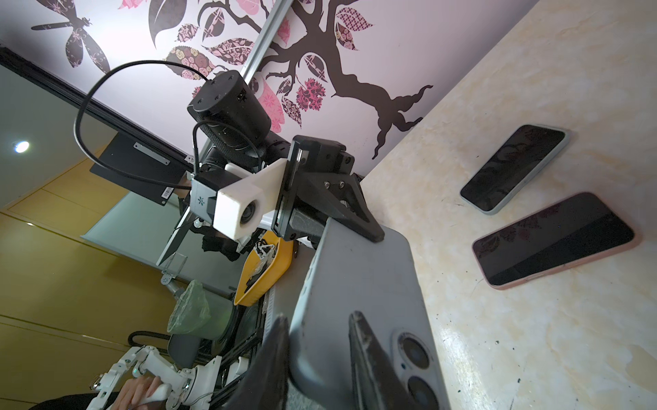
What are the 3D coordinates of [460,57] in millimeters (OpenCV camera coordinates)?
(379, -344, 615)

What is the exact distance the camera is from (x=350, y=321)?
3.55 inches

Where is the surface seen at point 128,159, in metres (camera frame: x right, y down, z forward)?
(-0.649, -0.114, 0.787)

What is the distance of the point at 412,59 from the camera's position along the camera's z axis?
2.019 ft

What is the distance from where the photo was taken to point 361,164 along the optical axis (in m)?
0.785

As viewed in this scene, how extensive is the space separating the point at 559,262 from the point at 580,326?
63 mm

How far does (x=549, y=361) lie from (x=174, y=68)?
34.15 inches

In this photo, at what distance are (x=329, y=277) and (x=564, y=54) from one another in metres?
0.567

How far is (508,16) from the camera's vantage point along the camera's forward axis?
0.569 metres

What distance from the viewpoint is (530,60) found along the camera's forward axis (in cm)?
44.6

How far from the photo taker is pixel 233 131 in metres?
0.254

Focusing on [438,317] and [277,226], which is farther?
[438,317]

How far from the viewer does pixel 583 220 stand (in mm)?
270

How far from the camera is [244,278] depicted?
102.8 centimetres

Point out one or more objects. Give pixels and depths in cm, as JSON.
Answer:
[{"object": "mint-cased phone", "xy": [515, 166], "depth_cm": 36.3}, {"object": "pink phone", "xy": [554, 241], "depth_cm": 28.3}]

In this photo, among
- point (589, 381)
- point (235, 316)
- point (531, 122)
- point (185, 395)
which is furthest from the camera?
point (235, 316)

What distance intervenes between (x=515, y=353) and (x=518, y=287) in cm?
7.3

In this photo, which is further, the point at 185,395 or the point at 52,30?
the point at 185,395
